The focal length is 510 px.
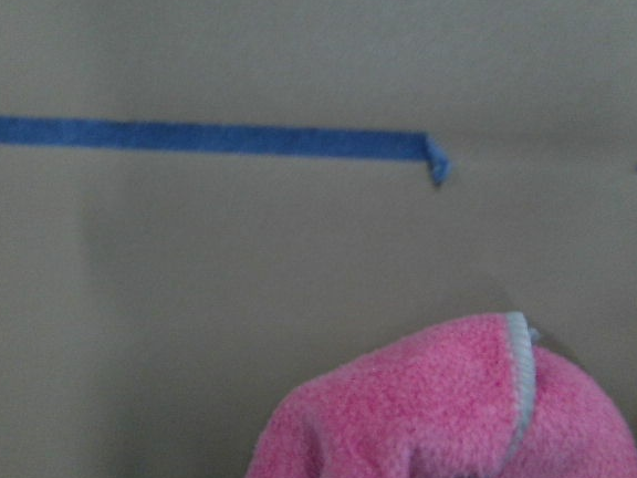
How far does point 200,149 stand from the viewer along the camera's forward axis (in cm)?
17.1

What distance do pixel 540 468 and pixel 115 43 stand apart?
0.183 meters

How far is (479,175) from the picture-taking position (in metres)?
0.169

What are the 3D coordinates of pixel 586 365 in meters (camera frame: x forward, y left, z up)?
(0.178, -0.093, -0.044)

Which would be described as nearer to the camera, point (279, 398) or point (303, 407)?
point (303, 407)

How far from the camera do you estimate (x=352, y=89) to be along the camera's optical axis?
16.7 cm

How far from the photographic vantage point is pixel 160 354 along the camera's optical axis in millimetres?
184

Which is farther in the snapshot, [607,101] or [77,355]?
[77,355]

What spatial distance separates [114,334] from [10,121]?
0.081 meters

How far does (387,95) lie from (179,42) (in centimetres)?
7.0

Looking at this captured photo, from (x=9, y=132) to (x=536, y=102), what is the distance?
0.176 m

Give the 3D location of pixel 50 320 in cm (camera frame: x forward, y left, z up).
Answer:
(18.3, 9.7, -2.9)

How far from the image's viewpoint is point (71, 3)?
16.6cm

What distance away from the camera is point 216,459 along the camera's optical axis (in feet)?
0.622

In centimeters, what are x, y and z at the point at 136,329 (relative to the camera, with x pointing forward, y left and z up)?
(18.2, 6.5, -3.2)

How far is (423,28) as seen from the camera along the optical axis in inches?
6.41

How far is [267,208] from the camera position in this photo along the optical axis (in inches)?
6.84

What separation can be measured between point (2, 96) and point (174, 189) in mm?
65

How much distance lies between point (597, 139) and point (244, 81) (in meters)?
0.116

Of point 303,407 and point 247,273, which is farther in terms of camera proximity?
point 247,273

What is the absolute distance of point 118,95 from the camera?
170 millimetres
